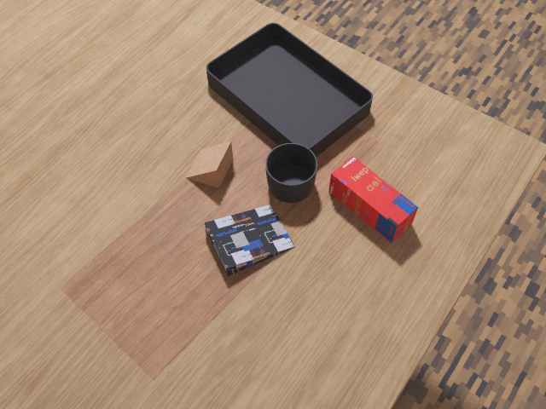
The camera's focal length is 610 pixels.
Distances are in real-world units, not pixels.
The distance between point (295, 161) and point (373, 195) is 16.8cm.
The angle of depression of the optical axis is 59°.
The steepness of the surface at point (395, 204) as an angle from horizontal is 0°.
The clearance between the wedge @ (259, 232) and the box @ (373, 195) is 10.4cm.
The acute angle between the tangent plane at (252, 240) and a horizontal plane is 13°.
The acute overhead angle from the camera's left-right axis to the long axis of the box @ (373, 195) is 46°.
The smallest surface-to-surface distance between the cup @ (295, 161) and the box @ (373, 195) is 2.5cm.
